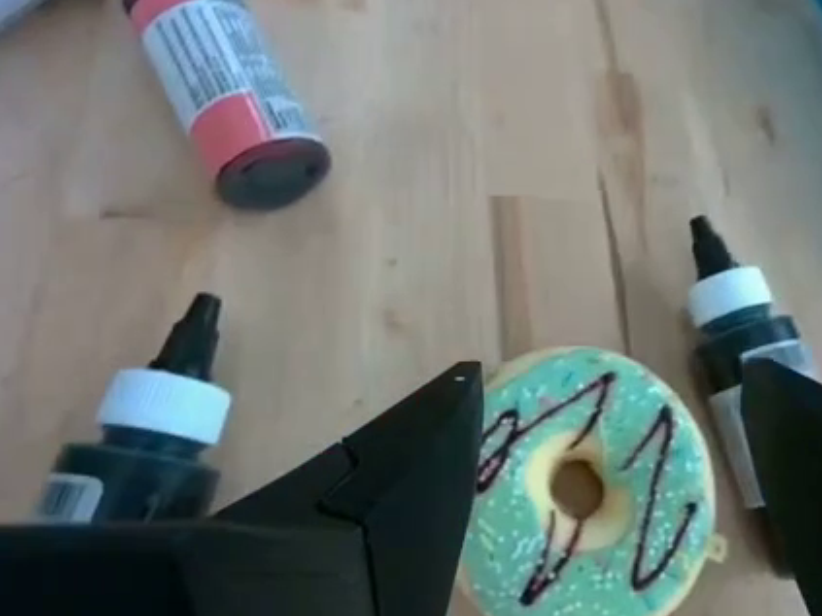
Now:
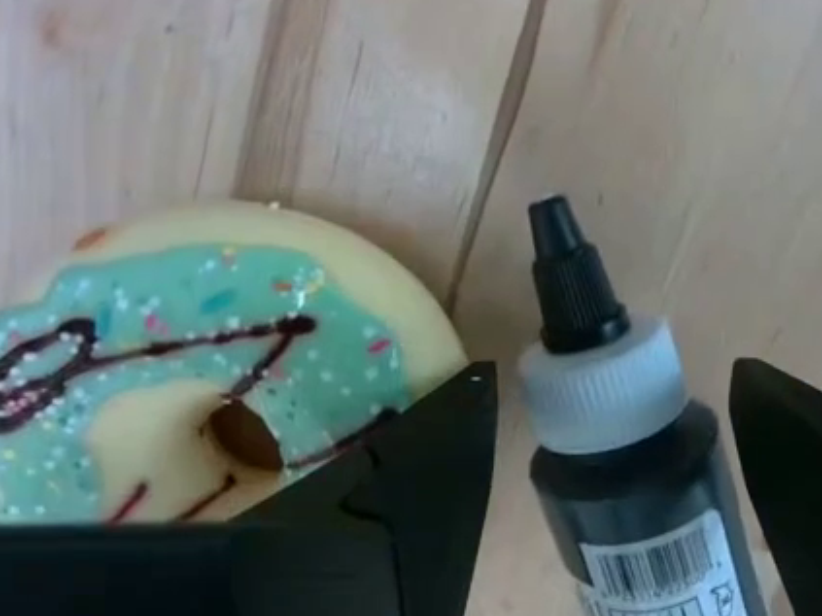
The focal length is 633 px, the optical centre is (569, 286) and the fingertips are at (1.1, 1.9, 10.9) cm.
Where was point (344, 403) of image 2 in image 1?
[644, 409]
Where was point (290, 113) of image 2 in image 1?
[521, 323]
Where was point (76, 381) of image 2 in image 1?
[515, 446]
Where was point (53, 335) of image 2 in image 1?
[498, 423]
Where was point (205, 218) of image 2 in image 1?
[537, 351]
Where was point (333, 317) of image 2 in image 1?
[622, 368]
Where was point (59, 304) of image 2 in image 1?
[495, 406]
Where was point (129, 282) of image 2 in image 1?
[527, 382]
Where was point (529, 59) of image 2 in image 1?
[620, 276]
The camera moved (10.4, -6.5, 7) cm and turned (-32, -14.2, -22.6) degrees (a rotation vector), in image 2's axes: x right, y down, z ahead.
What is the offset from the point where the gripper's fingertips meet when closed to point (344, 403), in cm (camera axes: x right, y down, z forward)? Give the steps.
Match in image 1: (644, 409)
Lens distortion: small
With the camera's turn undone = (644, 409) rotated by (32, 14.2, 22.6) degrees = (832, 105)
Parallax in x = 832 - 344 = 488 px
Pixels from centre = 832 - 569 = 263 px
Depth = (focal length * move right - pixels from centre * move ahead) / parallax = (633 * 10.4 - 263 * 7) / 488 = (6583.2 - 1841) / 488 = 4742.2 / 488 = 9.7 cm
Right of the camera = (x - centre x) * depth / focal length = (344 - 569) * 9.7 / 633 = -3.4 cm
Down from the camera = (y - centre y) * depth / focal length = (403 - 286) * 9.7 / 633 = 1.8 cm
From the fingertips = (right, down, depth) - fingertips = (-3.4, 1.8, 9.7) - (1.1, 1.9, 10.9) = (-4.5, -0.1, -1.2) cm
Between the fingers? maybe
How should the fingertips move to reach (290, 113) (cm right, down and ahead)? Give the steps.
Match in image 1: (521, 323)
Lens distortion: small
With the camera's turn undone = (521, 323) rotated by (32, 14.2, 22.6) degrees = (750, -45)
Parallax in x = 750 - 290 = 460 px
Pixels from centre = 750 - 569 = 181 px
Depth = (focal length * move right - pixels from centre * move ahead) / parallax = (633 * 10.4 - 181 * 7) / 460 = (6583.2 - 1267) / 460 = 5316.2 / 460 = 11.6 cm
Right of the camera = (x - centre x) * depth / focal length = (290 - 569) * 11.6 / 633 = -5.1 cm
Down from the camera = (y - centre y) * depth / focal length = (113 - 286) * 11.6 / 633 = -3.2 cm
From the fingertips = (right, down, depth) - fingertips = (-5.1, -3.2, 11.6) - (1.1, 1.9, 10.9) = (-6.2, -5.1, 0.7) cm
Between the fingers? no
